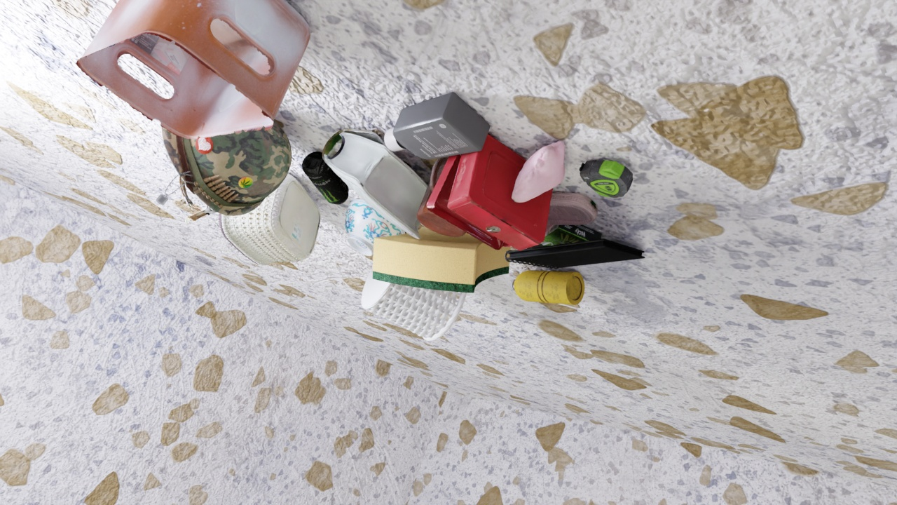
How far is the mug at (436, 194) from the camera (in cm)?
106.2
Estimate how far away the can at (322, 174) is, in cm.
125.6
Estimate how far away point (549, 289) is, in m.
1.350
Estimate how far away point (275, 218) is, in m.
1.344
